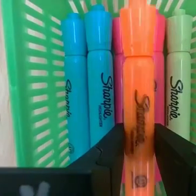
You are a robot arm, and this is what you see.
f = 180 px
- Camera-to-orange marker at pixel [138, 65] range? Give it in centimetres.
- 8.1 cm.
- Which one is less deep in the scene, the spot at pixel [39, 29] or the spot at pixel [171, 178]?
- The spot at pixel [171, 178].
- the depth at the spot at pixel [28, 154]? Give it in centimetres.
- 9.6 cm.
